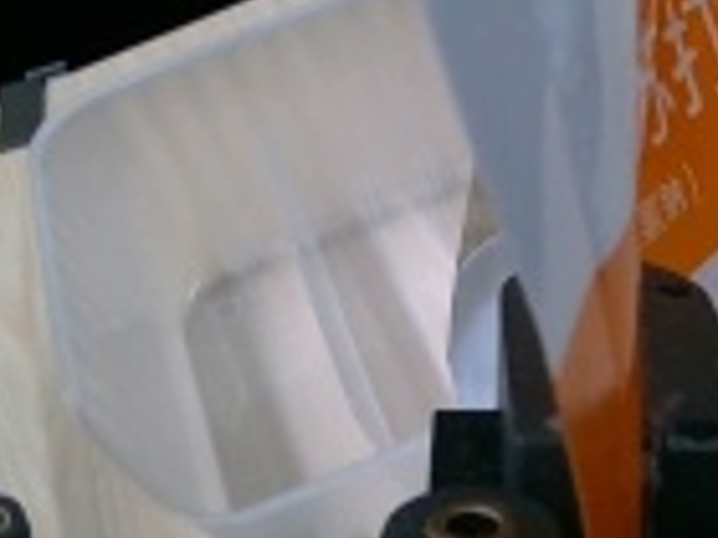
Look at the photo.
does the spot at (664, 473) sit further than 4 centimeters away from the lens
Yes
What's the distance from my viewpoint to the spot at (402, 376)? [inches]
About 14.8 inches.
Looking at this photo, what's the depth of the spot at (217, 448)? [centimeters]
Roughly 37.8 centimeters from the viewpoint.
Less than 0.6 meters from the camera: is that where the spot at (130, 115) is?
Yes
